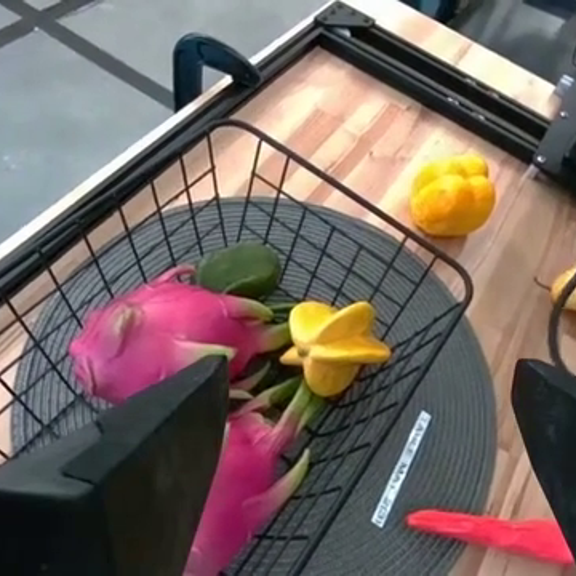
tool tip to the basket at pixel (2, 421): 0.355 m
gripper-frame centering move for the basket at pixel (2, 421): left: 0.243 m and down: 0.152 m
